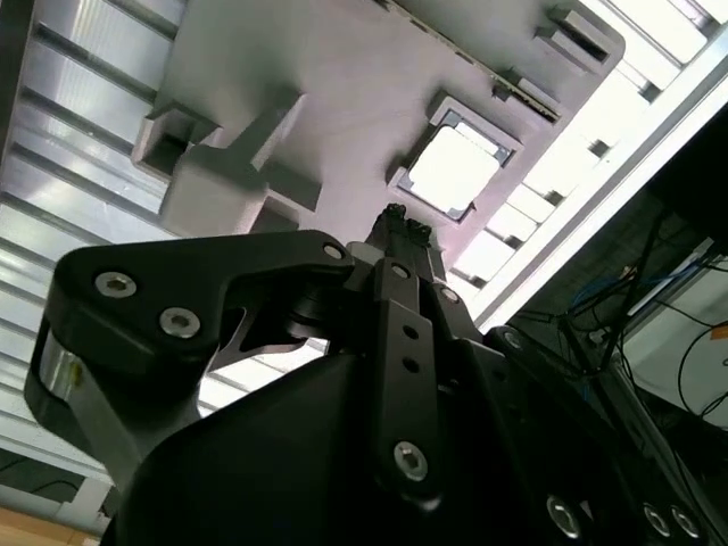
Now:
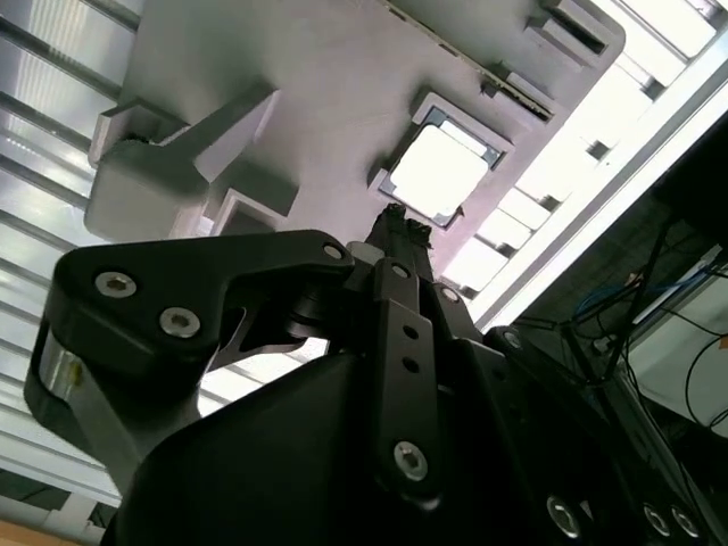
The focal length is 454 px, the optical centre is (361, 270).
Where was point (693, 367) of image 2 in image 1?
[685, 358]
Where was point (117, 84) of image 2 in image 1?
[153, 89]
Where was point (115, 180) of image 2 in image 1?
[192, 180]
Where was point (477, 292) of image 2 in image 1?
[485, 282]
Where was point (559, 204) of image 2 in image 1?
[562, 198]
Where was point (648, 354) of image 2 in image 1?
[642, 345]
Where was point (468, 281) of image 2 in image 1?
[477, 271]
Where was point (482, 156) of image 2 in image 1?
[494, 155]
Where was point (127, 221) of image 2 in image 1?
[198, 215]
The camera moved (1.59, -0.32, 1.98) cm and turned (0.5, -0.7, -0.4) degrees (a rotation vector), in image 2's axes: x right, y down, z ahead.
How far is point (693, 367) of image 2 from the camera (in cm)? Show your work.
In image 1: (685, 358)
Lens distortion: small
Without the rotation = (685, 358) rotated by (-0.5, 0.7, 0.4) degrees = (693, 365)
Parallax in y = 365 - 367 = -2 px, too small to triangulate
Estimated depth ≈ 125.5 cm
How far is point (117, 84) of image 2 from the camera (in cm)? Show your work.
In image 1: (153, 89)
Lens distortion: small
Without the rotation = (153, 89) rotated by (-0.5, 0.7, 0.4) degrees = (162, 93)
Parallax in x = 162 - 117 = 45 px
Pixels from centre = 162 - 361 = -199 px
Depth = (focal length * move right - pixels from centre * move ahead) / parallax = (454 * 1.59 - (-199) * 1.98) / 45 = (721.86 - (-394.02)) / 45 = 1115.88 / 45 = 24.8 cm
